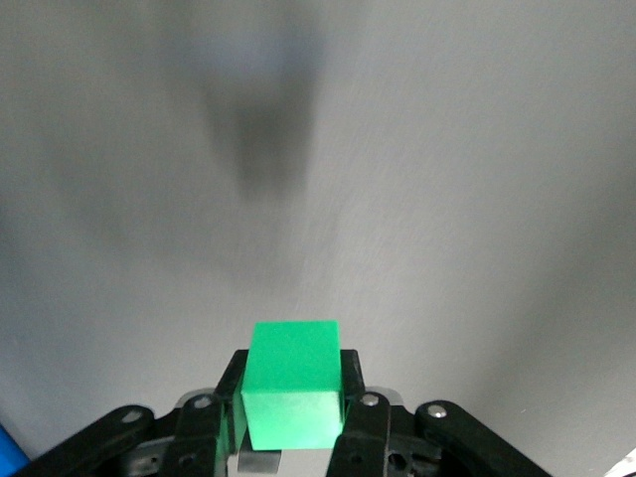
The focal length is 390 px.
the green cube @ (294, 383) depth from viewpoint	13.1 centimetres
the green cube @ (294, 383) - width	3.4 centimetres
